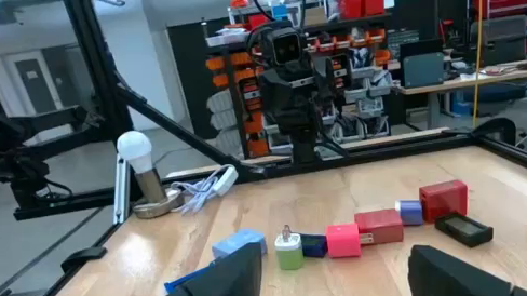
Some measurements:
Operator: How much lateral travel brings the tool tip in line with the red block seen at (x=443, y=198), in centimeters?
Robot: 17.6 centimeters to the right.
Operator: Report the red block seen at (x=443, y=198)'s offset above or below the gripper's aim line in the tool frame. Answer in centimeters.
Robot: 10.6 centimeters down.
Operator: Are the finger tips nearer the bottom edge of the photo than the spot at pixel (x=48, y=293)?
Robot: No.
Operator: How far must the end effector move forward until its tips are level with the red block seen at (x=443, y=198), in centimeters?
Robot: 32.9 centimeters.
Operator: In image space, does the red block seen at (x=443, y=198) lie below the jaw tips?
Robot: No.
